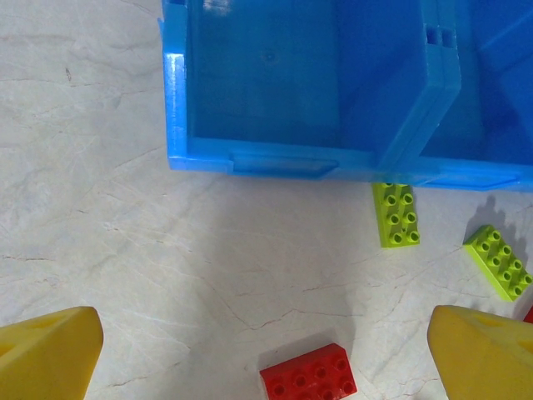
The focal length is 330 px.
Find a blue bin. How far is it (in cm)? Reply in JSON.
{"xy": [311, 89], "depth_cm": 28.9}
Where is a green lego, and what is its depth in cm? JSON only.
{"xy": [495, 257], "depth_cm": 28.5}
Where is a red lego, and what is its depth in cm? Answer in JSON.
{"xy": [317, 375], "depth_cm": 23.0}
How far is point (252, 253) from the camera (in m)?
0.26
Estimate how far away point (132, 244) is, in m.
0.24
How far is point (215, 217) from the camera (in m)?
0.26
